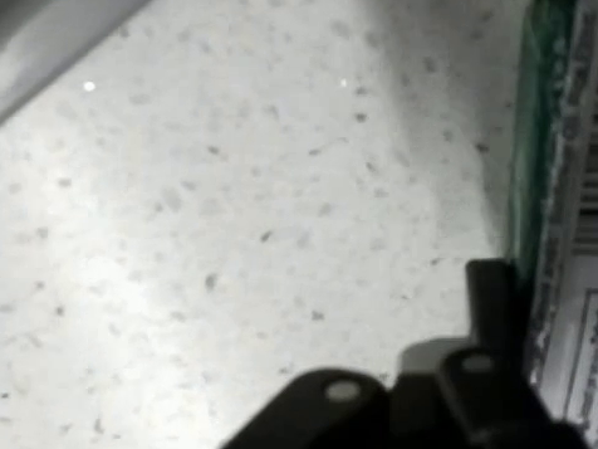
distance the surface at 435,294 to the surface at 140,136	67 millimeters
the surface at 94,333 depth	195 millimeters
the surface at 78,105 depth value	173 millimeters
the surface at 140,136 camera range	175 millimeters
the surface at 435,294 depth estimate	191 millimeters
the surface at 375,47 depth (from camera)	167 millimeters
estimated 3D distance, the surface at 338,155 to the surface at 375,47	22 millimeters
